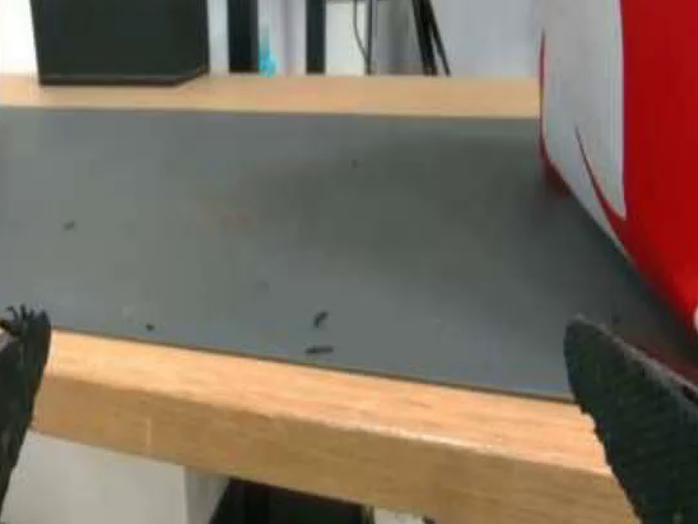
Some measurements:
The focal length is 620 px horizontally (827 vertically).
Input: How far away from the viewer does pixel column 461, row 506 sit? Measure in inches.
Output: 8.9in
Input: Judging from the image, how far is pixel column 525, row 281 from pixel column 456, row 486? Measure in inches.
Output: 4.4in
Input: How far off is pixel column 241, row 55 from pixel column 491, row 495? Measure in inches.
Output: 34.6in
Input: depth of pixel column 491, row 495
Measure in inches.
Output: 8.8in
Input: For my depth test, please say which of pixel column 209, row 495 and pixel column 456, row 486 is the farther object.
Output: Pixel column 209, row 495
Input: Please compare pixel column 471, row 128 and pixel column 525, row 281 and say which is nearer to the camera.
Output: Pixel column 525, row 281
Input: Is pixel column 241, row 55 in excess of 30in from the lens? Reply YES or NO.
Output: YES
